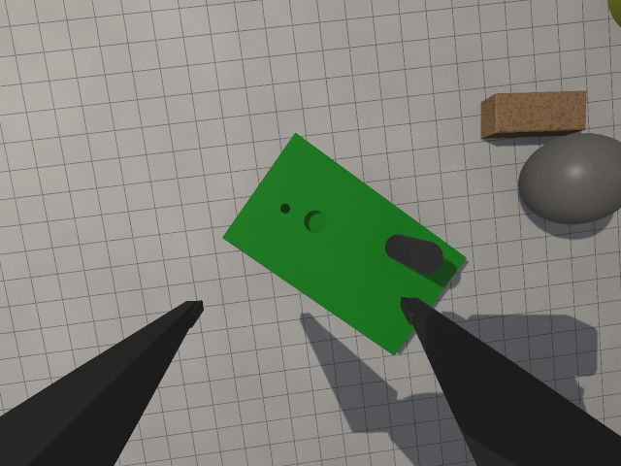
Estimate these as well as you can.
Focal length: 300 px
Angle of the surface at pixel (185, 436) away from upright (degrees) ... 90
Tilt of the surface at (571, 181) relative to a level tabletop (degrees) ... 47
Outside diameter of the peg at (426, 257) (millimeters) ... 18
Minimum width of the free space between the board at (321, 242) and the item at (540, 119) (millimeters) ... 77
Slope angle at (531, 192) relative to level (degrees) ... 89
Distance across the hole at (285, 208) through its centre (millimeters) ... 7
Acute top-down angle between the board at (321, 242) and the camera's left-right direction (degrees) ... 35
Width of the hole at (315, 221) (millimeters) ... 15
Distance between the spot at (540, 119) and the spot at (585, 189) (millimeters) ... 59
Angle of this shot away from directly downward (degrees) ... 5
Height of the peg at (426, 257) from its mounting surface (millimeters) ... 47
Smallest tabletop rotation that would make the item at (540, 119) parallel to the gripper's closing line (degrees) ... 1
